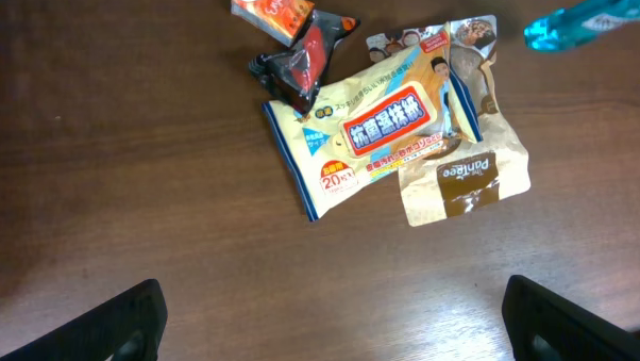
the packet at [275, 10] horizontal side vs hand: Left
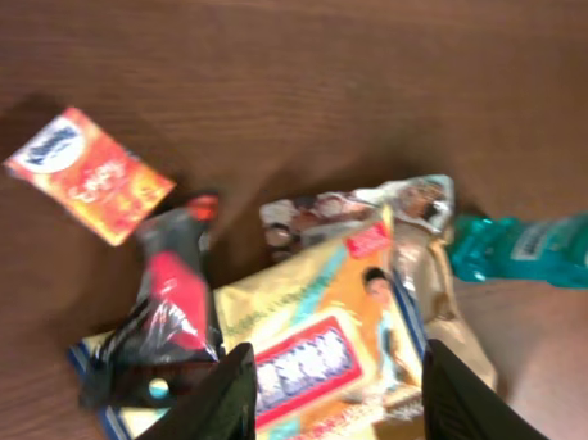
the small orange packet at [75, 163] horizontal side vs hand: Left
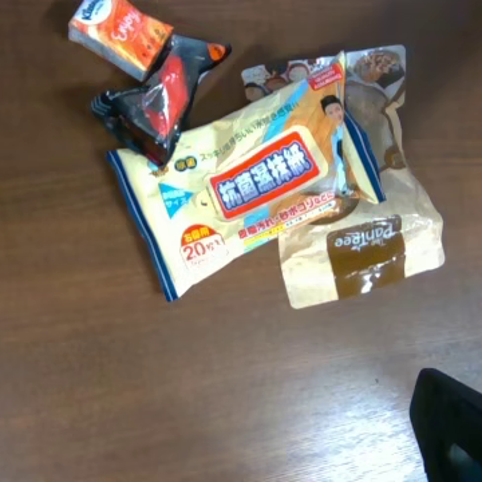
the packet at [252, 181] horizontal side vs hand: Right
